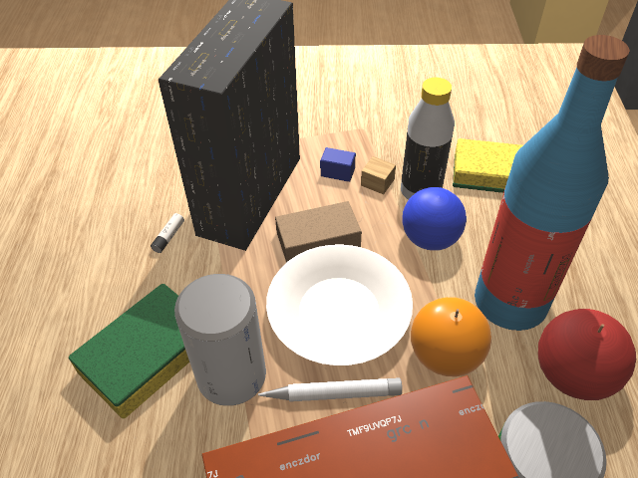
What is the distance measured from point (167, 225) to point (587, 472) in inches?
18.95

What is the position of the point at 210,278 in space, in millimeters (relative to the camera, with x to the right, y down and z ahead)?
(-90, 33, 541)

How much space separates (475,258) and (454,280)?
0.040 m

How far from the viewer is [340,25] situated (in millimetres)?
2628

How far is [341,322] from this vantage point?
0.651m

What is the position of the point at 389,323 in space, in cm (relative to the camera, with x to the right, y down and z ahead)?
(7.0, 8.3, 64.2)

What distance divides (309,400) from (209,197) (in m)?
0.230

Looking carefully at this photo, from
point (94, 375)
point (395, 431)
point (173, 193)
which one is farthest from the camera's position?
point (173, 193)

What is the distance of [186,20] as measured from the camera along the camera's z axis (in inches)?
104.91

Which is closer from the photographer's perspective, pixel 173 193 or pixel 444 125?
pixel 444 125

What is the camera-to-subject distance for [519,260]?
573 millimetres

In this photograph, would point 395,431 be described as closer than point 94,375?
Yes

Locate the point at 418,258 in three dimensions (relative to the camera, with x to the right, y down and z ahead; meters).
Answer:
(0.108, 0.021, 0.708)

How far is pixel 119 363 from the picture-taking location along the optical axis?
23.39 inches

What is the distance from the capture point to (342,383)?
0.595m

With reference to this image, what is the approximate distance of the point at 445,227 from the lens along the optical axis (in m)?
0.667

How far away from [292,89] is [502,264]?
0.301 meters

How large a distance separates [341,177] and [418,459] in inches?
15.12

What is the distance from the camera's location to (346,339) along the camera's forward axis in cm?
63.9

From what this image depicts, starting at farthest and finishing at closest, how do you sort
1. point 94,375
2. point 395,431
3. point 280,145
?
1. point 280,145
2. point 94,375
3. point 395,431

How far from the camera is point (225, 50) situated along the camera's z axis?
1.955 ft

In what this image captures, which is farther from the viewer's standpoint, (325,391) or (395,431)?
(325,391)

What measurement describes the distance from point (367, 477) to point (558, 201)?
0.258 meters
